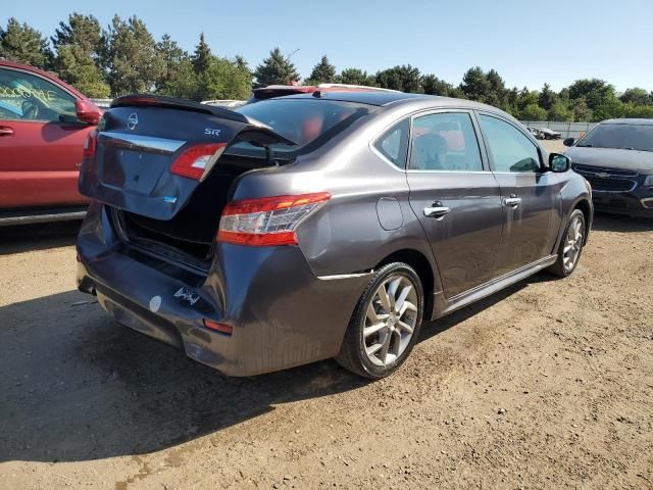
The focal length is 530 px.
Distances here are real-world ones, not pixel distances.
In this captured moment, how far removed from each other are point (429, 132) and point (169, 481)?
2.47m

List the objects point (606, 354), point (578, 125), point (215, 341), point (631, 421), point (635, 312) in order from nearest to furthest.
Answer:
point (215, 341) < point (631, 421) < point (606, 354) < point (635, 312) < point (578, 125)

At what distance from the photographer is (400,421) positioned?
2.80 metres

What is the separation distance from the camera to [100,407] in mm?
2744

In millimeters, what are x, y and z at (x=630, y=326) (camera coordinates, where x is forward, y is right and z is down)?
(4234, 2430, 649)

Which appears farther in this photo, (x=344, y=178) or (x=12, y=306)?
(x=12, y=306)

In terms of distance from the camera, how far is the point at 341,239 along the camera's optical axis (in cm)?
264

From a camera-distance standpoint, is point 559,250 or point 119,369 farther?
point 559,250

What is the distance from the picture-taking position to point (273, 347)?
253cm

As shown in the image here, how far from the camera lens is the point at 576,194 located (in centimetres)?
511

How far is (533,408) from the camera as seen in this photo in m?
3.00

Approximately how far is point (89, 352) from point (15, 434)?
0.81 meters

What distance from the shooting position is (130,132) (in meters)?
2.90

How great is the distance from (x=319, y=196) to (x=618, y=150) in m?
8.08

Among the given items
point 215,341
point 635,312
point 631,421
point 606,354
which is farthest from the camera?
point 635,312

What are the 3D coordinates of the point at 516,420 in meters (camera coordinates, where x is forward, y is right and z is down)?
(2.88, 1.04, 0.95)

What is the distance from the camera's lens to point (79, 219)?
5.99m

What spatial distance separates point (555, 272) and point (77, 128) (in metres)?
5.09

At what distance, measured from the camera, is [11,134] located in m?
5.03

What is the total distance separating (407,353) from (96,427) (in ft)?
5.88

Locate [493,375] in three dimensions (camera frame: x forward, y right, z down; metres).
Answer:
(3.36, 1.06, 0.83)

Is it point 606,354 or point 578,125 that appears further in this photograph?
point 578,125

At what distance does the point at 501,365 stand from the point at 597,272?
2.84 meters
